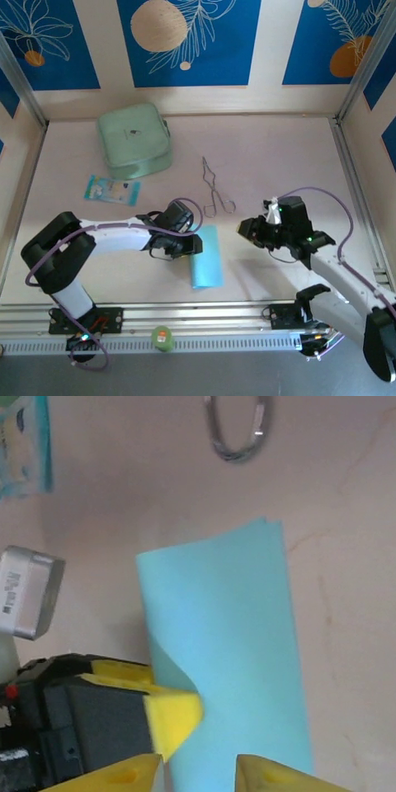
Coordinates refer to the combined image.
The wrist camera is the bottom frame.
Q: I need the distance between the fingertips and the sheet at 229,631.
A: 14 cm.
